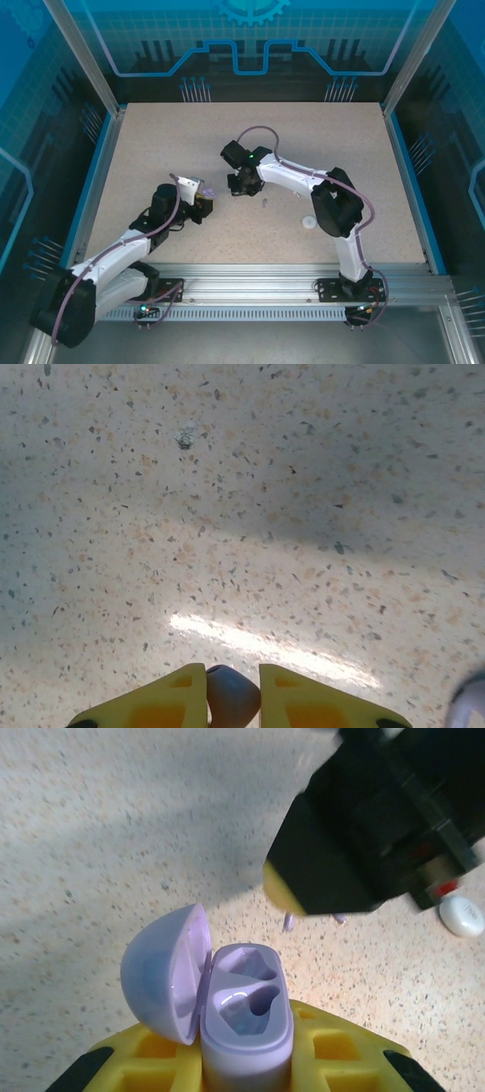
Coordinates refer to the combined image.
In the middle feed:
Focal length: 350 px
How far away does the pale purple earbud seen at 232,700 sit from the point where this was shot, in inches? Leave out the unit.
3.3
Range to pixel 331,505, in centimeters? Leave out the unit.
13.1
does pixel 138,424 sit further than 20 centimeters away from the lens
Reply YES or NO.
NO
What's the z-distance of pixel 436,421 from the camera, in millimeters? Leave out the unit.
119
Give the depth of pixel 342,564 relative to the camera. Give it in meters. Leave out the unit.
0.135
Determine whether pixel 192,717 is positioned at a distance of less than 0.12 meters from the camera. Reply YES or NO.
YES
